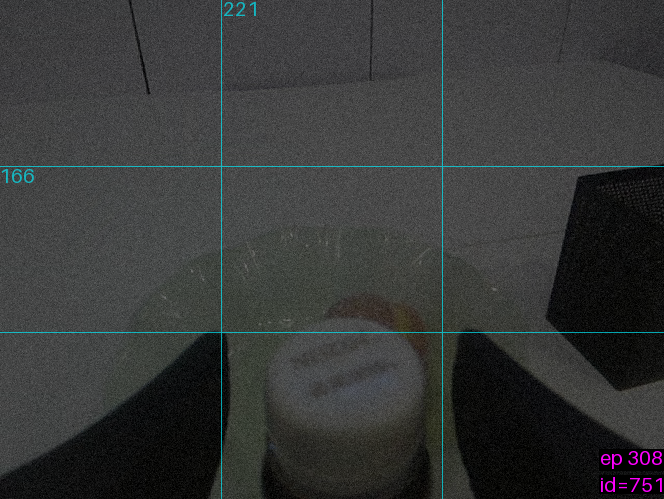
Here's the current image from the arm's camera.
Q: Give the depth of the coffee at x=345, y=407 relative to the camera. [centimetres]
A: around 9.0 cm
